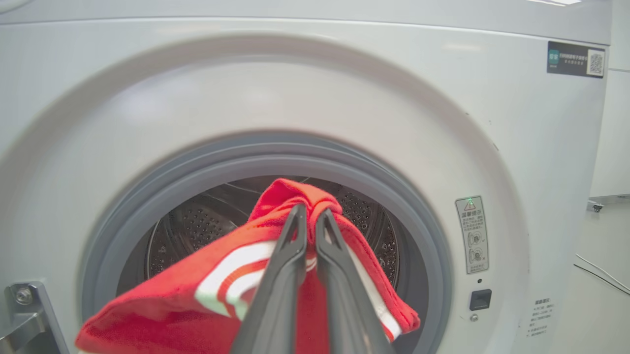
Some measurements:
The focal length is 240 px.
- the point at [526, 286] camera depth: 20.7 cm
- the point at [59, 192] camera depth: 15.2 cm
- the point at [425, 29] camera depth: 15.1 cm
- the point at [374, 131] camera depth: 17.1 cm
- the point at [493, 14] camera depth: 15.5 cm
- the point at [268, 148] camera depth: 16.6 cm
